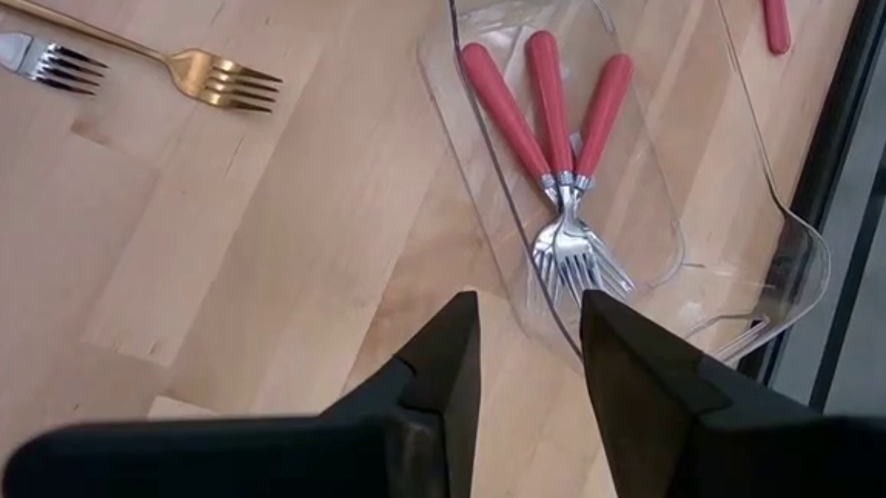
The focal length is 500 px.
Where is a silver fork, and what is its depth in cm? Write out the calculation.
Pixel: (42, 60)
Edges: (36, 80), (49, 42)
Size in pixels = sqrt((49 - 36)^2 + (80 - 42)^2) = 40 px
Physical size: about 2.1 cm
Distance from the camera = focal length * physical size / size in pixels = 500 * 2.1 / 40 = 26.2 cm
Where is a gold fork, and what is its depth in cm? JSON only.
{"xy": [210, 77], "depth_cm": 27.7}
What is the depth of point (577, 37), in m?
0.355
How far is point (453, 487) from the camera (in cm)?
6.9
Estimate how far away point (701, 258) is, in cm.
39.0
